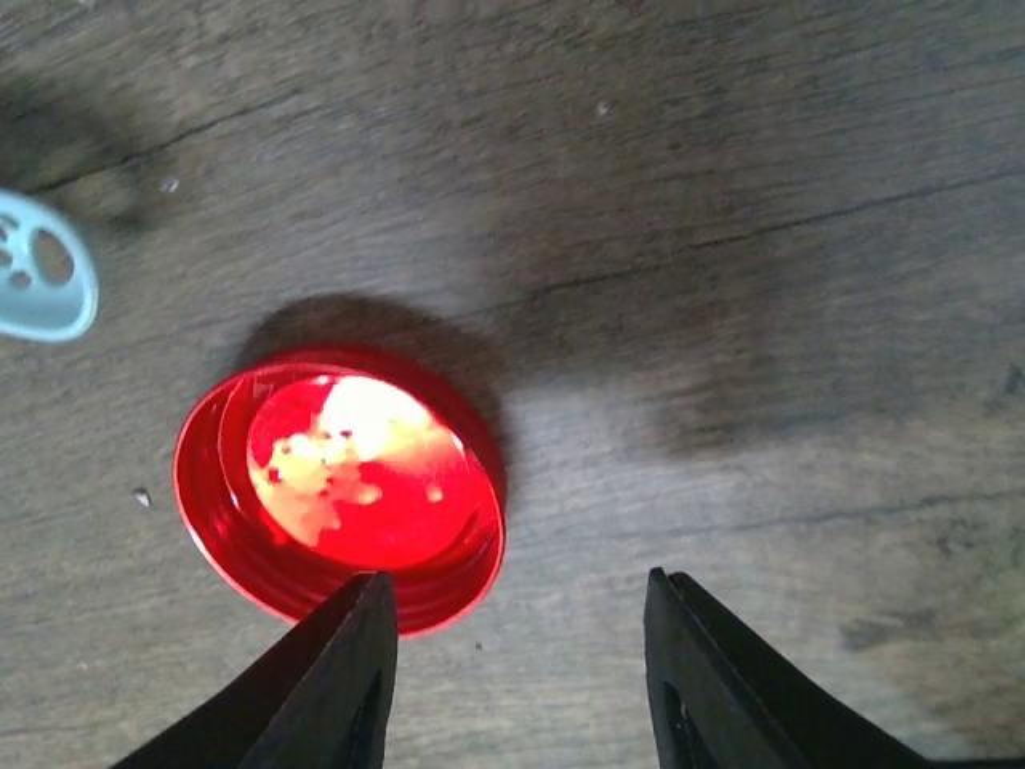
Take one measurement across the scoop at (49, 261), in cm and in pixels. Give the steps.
True size ≈ 2.1 cm
Edge pixels: (49, 209), (49, 342)
Size in pixels = 342 − 209 = 133 px
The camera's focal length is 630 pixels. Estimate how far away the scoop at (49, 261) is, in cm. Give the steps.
Depth = focal length × true size / size in pixels = 630 × 2.1 / 133 = 9.9 cm
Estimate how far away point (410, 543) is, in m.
0.137
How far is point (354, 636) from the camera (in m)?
0.079
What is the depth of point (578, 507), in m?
0.127
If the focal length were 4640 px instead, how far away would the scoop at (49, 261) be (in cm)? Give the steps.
Depth = focal length × true size / size in pixels = 4640 × 2.1 / 133 = 73.3 cm
